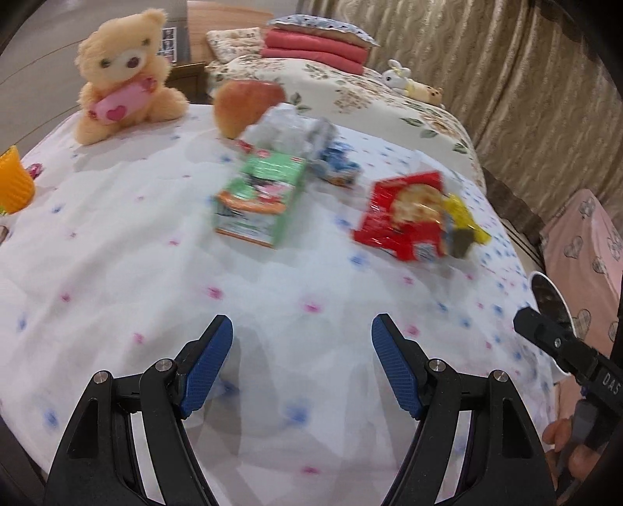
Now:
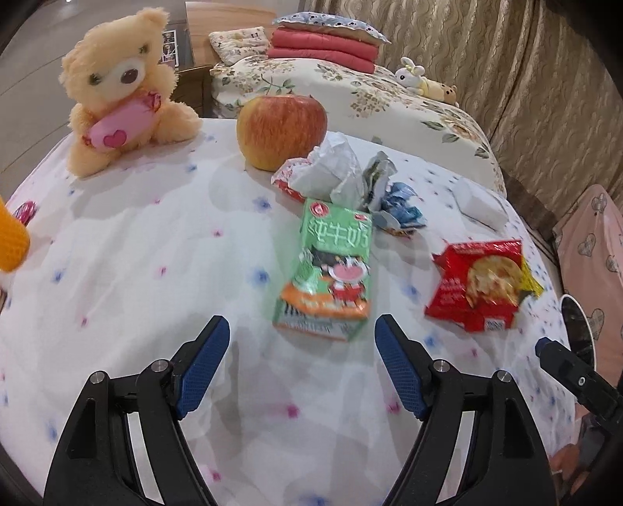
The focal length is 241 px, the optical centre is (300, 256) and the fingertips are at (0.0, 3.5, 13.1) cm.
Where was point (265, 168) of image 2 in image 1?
[234, 137]
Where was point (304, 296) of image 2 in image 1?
[236, 199]
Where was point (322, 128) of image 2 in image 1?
[279, 102]
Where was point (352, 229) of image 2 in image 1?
[286, 166]
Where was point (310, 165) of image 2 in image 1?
[260, 124]
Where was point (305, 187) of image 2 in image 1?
[254, 139]
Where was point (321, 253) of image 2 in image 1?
[255, 178]
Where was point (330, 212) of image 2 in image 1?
[271, 155]
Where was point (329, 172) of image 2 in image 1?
[271, 127]
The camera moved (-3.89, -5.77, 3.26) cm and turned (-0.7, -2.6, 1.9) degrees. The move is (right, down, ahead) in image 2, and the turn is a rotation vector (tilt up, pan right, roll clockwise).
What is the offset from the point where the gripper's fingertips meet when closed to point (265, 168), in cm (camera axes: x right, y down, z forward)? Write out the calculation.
Same point in image 1: (234, 137)
Lens distortion: too large to triangulate
Depth by eye ~ 22.5 cm
Right of the camera ~ -3.4 cm
Down from the camera ~ -8.7 cm
From the fingertips = (right, down, depth) - fingertips = (-3.4, -8.7, 22.5) - (0.0, 3.5, 13.1) = (-3.4, -12.2, 9.4) cm
Between the fingers? no
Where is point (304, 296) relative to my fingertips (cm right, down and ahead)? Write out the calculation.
Same point in image 1: (236, 199)
Lens distortion: small
Without the rotation = (236, 199) rotated by (0.7, 2.6, -1.9) degrees = (246, 198)
Parallax in y = 198 - 296 = -98 px
Pixels from centre = 198 - 256 = -58 px
Depth = (focal length * move down - pixels from centre * move ahead) / parallax = (241 * (-5.77) - (-58) * 3.26) / (-98) = (-1390.57 - (-189.08)) / (-98) = -1201.49 / (-98) = 12.3 cm
Right of the camera = (x - centre x) * depth / focal length = (304 - 300) * 12.3 / 241 = 0.2 cm
Down from the camera = (y - centre y) * depth / focal length = (296 - 256) * 12.3 / 241 = 2.0 cm
From the fingertips = (right, down, depth) - fingertips = (0.2, 2.0, 12.3) - (0.0, 3.5, 13.1) = (0.2, -1.5, -0.8) cm
Between the fingers? maybe
